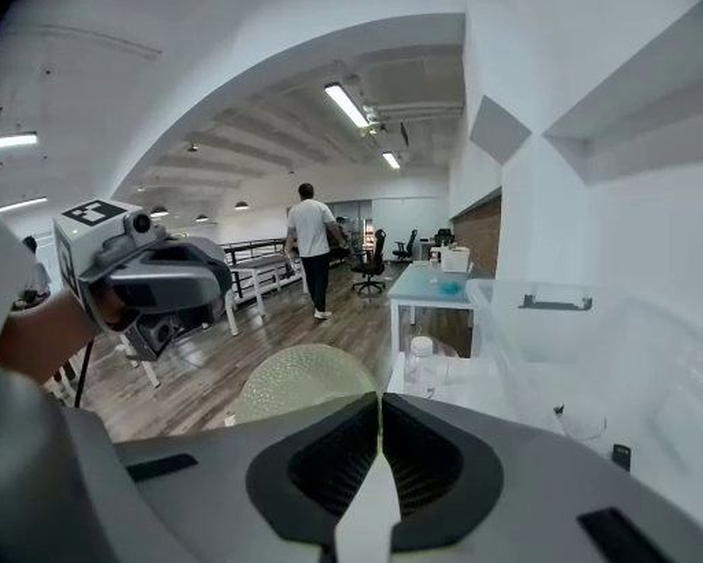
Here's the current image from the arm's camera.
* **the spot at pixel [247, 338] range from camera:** 232 centimeters
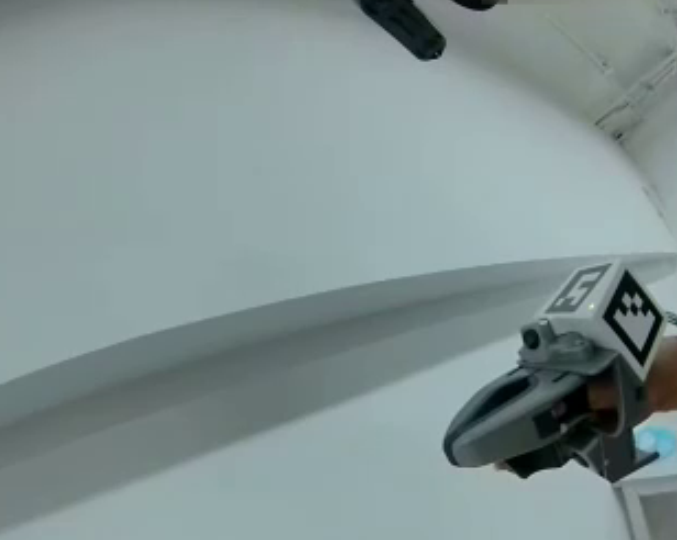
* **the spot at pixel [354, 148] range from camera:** 75 centimeters
